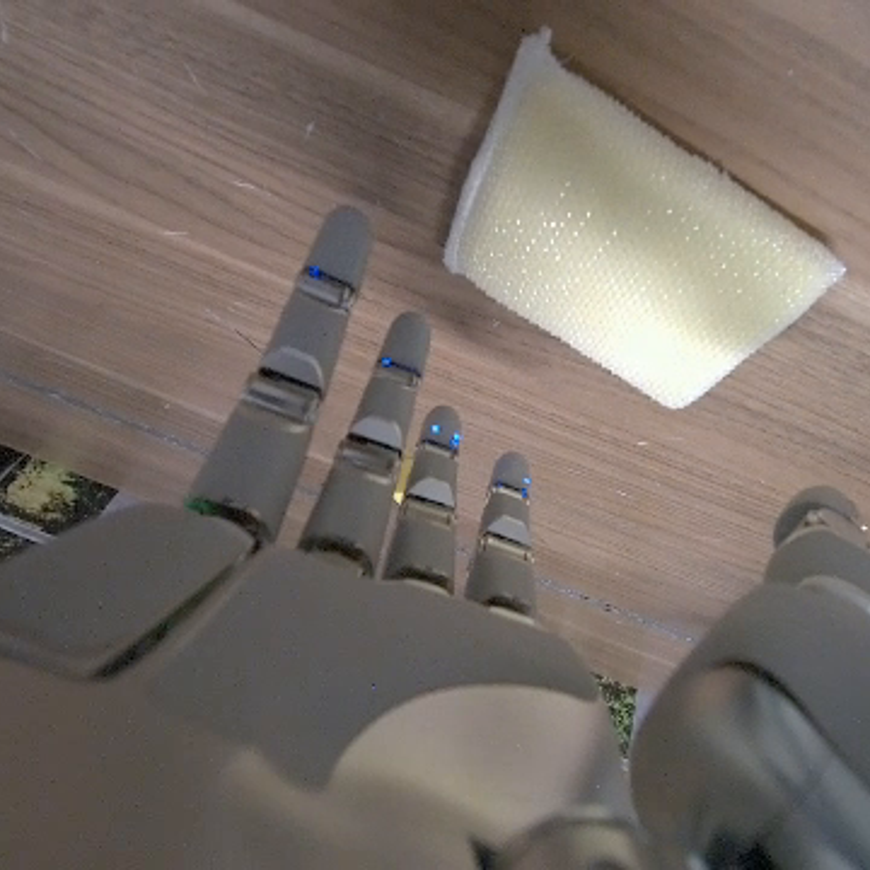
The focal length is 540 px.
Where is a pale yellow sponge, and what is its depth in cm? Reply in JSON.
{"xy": [615, 238], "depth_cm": 15.3}
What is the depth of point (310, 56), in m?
0.155
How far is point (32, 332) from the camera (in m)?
0.364
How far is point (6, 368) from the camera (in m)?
0.437
